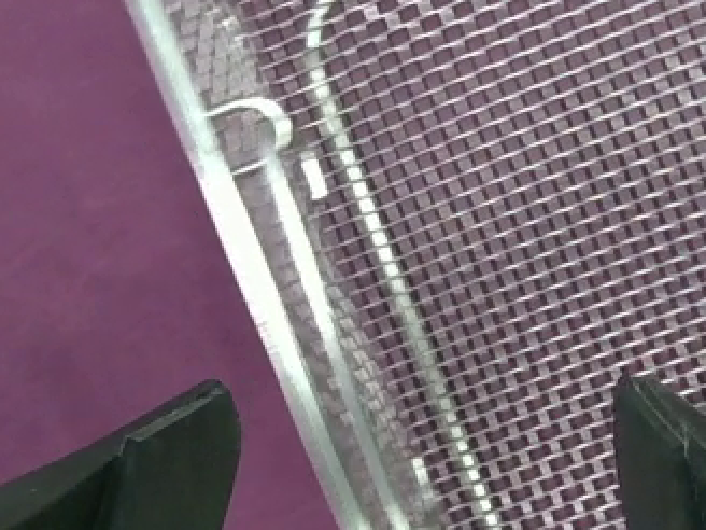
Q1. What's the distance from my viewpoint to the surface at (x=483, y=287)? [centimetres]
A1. Its depth is about 25 cm.

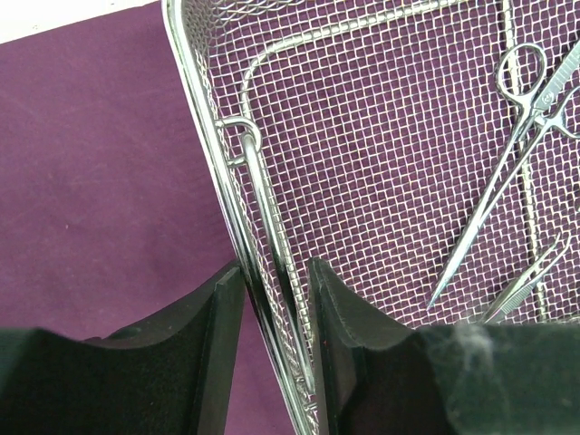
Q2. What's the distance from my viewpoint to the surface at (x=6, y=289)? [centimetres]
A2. Its depth is about 19 cm.

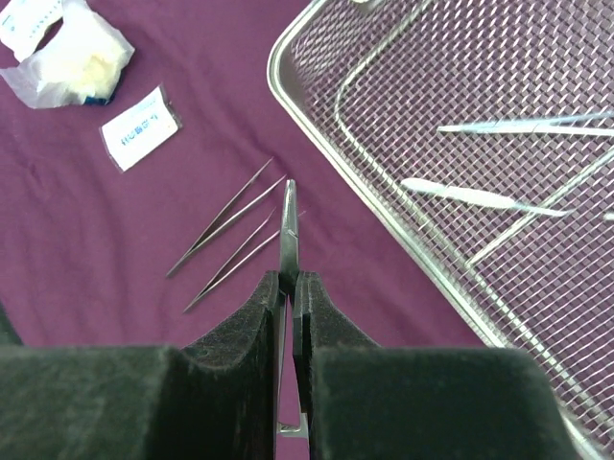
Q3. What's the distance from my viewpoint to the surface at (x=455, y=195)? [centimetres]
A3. Its depth is about 24 cm.

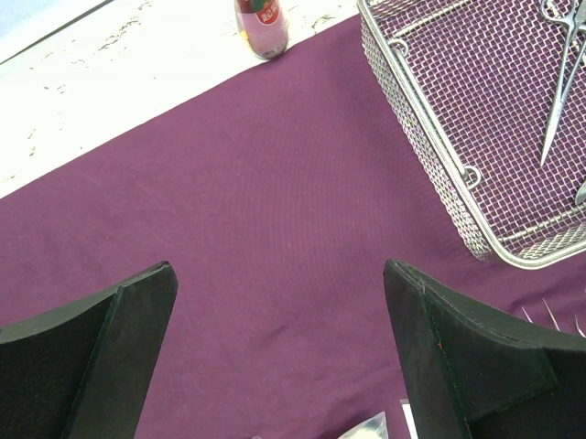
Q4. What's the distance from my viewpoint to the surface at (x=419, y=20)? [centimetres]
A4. Its depth is about 33 cm.

